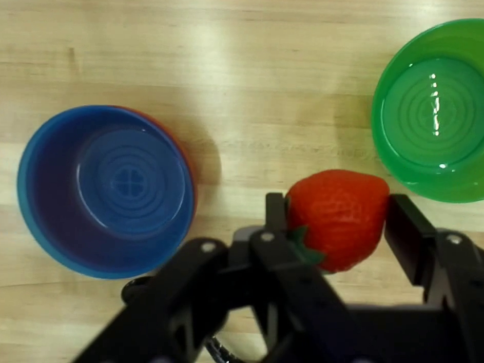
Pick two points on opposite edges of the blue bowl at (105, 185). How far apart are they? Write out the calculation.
Physical size ≈ 12.3 cm
Opposite edges: (17, 192), (194, 192)
Apparent size = 194 − 17 = 177 px
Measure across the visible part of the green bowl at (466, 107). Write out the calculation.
Physical size ≈ 12.1 cm
Opposite edges: (465, 19), (465, 202)
Apparent size = 202 − 19 = 183 px
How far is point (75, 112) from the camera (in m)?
0.25
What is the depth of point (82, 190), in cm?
29.7
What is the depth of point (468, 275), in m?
0.10
